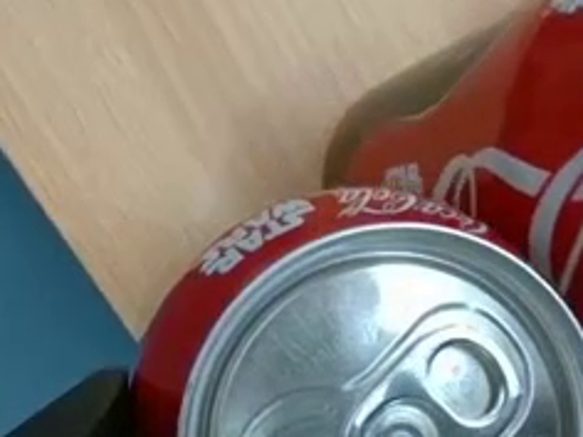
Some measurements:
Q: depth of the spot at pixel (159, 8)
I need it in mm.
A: That's 215 millimeters.
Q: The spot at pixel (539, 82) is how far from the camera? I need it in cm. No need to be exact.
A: Depth: 12 centimeters.
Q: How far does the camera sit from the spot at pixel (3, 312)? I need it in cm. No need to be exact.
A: I'd say 23 centimeters.
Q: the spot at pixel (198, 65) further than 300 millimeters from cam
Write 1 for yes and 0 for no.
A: 0
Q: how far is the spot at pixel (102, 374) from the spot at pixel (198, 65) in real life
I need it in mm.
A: I get 133 millimeters.
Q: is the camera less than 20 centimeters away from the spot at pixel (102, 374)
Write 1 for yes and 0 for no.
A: 1
